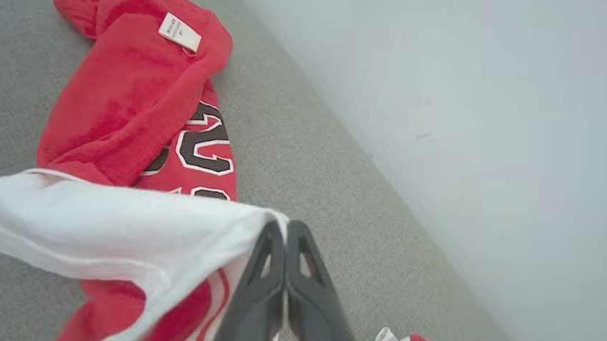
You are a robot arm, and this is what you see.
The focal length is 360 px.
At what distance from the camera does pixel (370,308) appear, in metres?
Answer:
0.287 m
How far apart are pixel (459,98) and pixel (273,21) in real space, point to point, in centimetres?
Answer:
32.9 cm
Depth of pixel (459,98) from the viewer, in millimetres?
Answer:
459 mm
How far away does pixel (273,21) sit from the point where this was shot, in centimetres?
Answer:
60.6 cm
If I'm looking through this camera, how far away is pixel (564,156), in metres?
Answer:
0.403 m
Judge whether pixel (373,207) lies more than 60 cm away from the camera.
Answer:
no
